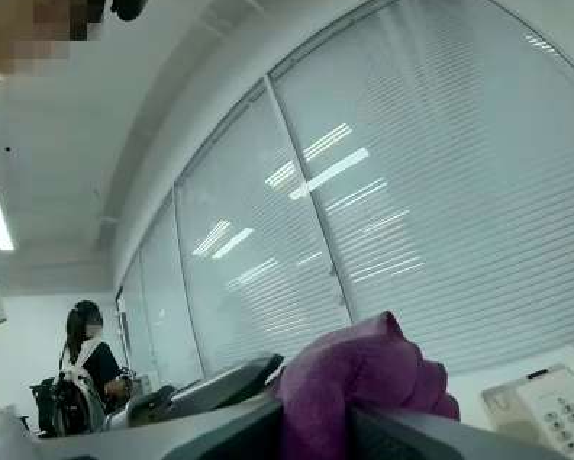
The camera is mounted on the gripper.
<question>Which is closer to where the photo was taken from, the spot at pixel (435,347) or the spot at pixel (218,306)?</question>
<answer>The spot at pixel (435,347).</answer>
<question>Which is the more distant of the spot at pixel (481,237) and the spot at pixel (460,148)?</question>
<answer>The spot at pixel (460,148).</answer>
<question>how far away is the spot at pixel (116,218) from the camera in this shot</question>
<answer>307.4 centimetres.</answer>
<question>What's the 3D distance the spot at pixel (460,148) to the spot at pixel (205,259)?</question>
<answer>133.8 centimetres.</answer>
